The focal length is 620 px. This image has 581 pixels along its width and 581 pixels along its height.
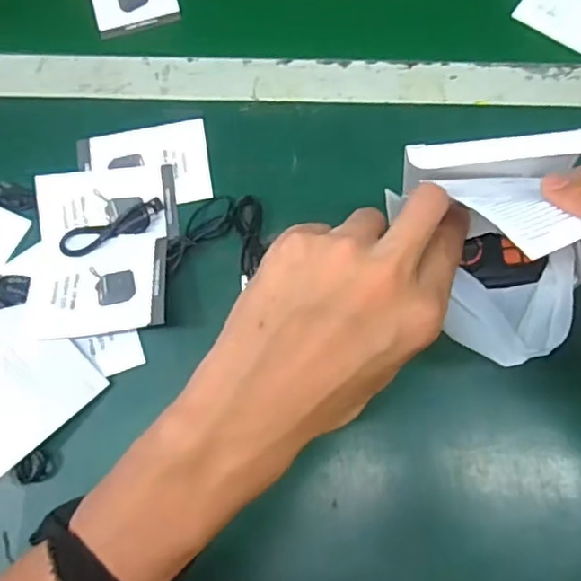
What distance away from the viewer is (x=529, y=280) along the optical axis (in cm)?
33.9

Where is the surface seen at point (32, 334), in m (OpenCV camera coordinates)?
(-0.174, 0.028, 0.465)

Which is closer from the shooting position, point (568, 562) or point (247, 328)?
point (247, 328)

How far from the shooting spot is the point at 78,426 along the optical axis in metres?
0.461

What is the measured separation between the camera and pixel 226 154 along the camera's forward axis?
49.9cm

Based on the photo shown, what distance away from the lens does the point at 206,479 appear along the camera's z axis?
10.69 inches

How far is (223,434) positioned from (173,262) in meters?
0.226

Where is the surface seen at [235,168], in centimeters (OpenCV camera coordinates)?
(-3.9, -9.9, 49.6)

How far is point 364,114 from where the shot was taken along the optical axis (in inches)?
19.26

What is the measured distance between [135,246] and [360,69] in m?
0.228

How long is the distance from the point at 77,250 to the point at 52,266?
0.067 ft

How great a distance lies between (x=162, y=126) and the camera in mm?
516

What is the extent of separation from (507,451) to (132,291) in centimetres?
28.7

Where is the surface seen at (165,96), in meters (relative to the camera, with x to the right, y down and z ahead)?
(-0.098, -0.162, 0.522)

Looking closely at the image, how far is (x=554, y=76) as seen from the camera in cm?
47.7

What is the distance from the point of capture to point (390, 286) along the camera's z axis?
258 millimetres

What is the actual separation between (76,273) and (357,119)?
0.242m

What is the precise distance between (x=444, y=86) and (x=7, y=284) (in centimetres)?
36.6

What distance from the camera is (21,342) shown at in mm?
462
